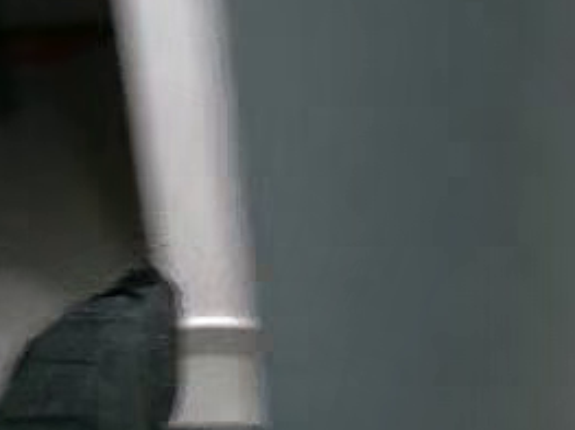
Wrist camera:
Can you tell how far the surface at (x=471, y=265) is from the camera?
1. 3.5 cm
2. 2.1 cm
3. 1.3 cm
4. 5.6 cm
4
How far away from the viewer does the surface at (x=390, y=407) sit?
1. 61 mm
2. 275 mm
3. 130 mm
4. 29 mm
1
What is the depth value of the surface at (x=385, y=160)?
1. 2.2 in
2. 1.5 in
1
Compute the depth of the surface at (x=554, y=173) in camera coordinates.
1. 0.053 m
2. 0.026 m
1
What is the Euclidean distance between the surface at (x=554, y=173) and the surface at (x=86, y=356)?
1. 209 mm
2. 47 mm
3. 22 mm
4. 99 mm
2
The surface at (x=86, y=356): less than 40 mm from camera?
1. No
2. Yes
1
